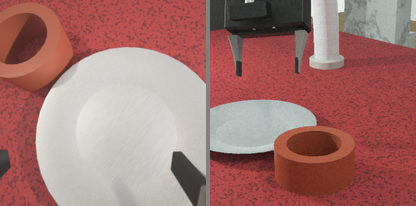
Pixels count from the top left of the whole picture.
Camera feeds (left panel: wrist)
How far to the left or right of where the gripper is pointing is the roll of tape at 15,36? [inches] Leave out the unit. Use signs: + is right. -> -5.0
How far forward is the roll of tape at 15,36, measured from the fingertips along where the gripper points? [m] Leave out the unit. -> 0.155
